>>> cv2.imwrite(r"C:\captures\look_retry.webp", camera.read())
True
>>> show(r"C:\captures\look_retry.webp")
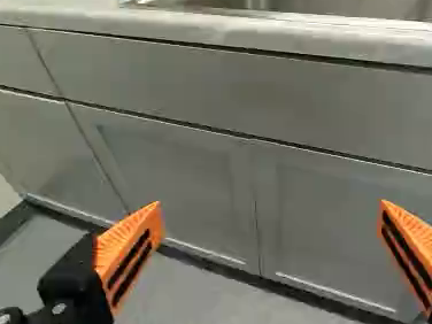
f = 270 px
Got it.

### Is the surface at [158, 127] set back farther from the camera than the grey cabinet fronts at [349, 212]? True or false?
true

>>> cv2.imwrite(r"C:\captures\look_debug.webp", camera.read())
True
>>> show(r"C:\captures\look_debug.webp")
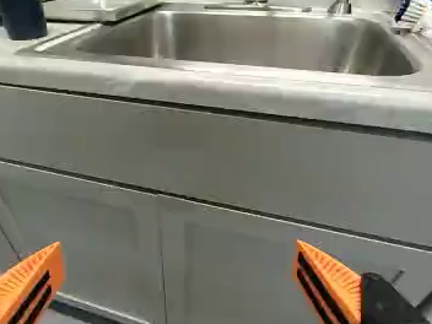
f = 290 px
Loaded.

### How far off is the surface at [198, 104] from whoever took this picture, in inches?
15.2 inches.

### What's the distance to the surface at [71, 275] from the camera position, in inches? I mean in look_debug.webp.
Approximately 29.2 inches.

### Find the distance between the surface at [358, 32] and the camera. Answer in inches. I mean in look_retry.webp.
That's 12.2 inches.

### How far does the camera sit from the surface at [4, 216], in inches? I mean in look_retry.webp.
Its depth is about 49.7 inches.

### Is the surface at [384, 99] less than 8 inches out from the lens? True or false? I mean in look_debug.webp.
false

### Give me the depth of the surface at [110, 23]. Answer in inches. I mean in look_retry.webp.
The surface at [110, 23] sits about 18.8 inches away.

